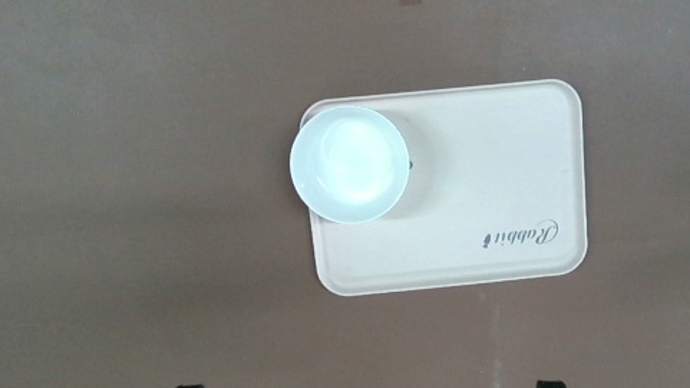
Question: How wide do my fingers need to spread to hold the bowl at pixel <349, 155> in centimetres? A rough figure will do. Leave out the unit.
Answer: 12

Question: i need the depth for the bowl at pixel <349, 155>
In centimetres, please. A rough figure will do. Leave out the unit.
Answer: 59

